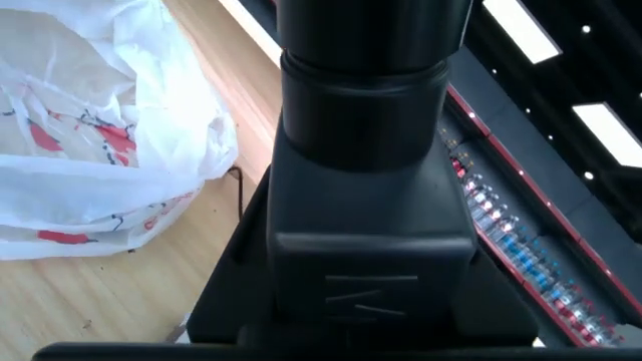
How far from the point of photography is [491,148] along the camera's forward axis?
2040mm

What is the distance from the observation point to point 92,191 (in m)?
0.210

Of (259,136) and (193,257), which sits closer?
(193,257)

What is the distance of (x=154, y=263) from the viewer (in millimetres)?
256

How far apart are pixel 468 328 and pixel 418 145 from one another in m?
0.038

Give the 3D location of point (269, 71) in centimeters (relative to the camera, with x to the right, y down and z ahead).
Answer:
(-8.4, -18.4, 54.7)

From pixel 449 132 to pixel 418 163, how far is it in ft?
7.312

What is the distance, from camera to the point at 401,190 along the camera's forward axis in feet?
0.211

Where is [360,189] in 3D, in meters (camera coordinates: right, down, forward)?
(0.008, 0.001, 0.064)

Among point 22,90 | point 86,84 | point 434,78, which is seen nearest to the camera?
point 434,78

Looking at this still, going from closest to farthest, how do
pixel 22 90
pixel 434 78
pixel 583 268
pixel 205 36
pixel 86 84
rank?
pixel 434 78
pixel 22 90
pixel 86 84
pixel 205 36
pixel 583 268

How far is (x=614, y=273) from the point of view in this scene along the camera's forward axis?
75.89 inches

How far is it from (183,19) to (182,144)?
12.94 inches

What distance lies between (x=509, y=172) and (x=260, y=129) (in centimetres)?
196.5

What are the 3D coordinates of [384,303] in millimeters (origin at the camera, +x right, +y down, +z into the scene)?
(13, 24, 66)

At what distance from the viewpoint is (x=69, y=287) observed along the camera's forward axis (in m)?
0.192

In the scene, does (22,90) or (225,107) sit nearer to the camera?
(22,90)

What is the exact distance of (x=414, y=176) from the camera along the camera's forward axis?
6.7cm

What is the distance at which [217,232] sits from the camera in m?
0.358

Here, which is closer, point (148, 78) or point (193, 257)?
point (193, 257)

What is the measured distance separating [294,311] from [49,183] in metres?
0.195

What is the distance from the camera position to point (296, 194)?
6.3 centimetres

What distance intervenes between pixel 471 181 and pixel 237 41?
1.895 m
